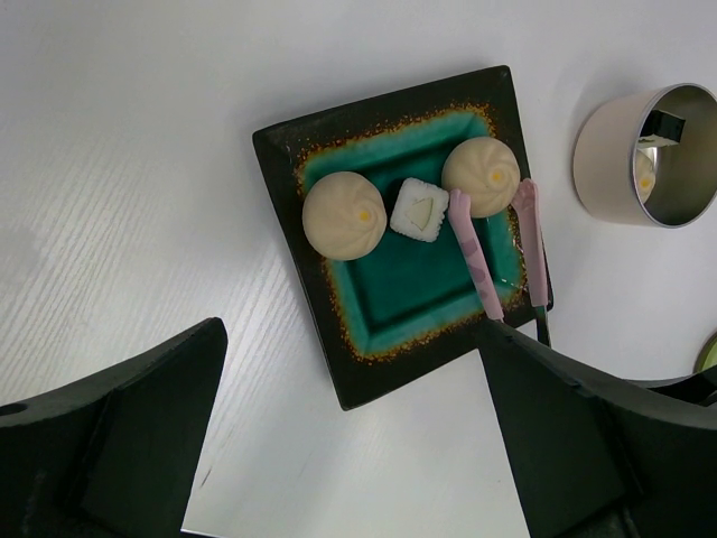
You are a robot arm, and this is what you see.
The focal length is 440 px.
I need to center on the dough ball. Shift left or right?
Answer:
Measured against the claw, the dough ball lies right.
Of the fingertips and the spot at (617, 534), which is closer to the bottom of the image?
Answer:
The spot at (617, 534) is nearer the bottom of the image than the fingertips.
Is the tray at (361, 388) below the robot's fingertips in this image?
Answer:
Yep.
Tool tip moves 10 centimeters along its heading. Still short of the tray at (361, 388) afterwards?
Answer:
nope
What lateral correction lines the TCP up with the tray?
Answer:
Measured left/right from the fingertips, the tray sits 0.2 centimeters to the right.
